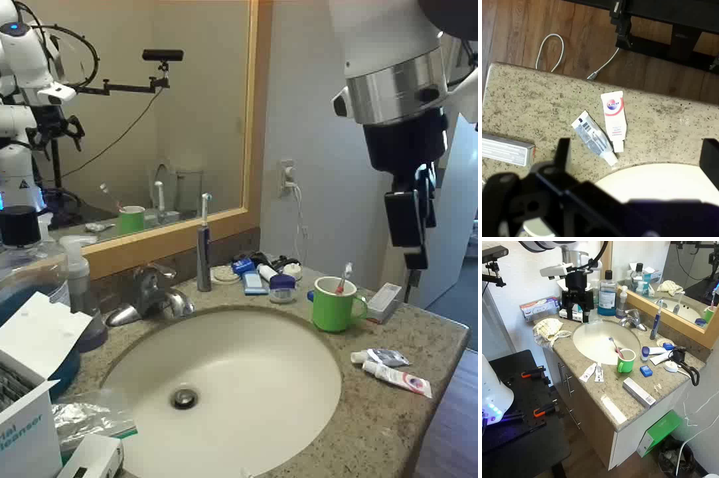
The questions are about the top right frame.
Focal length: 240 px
Q: The greyer tube seen at (593, 135) from the basin seen at (660, 179), distance in centimeters?
A: 13.1cm
Q: depth of the white tube seen at (614, 120)
Give it in centimeters.
A: 40.5cm
Q: Please report the distance between the lens and point (585, 34). Give it in centimeters.
A: 127.0cm
Q: What's the depth to point (687, 97) in centimeters?
A: 117.8cm
